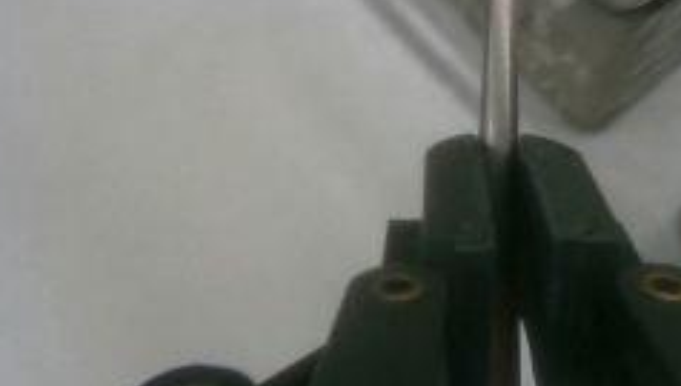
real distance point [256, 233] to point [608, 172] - 5.0 in
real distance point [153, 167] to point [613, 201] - 6.7 in
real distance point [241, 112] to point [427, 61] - 2.9 in
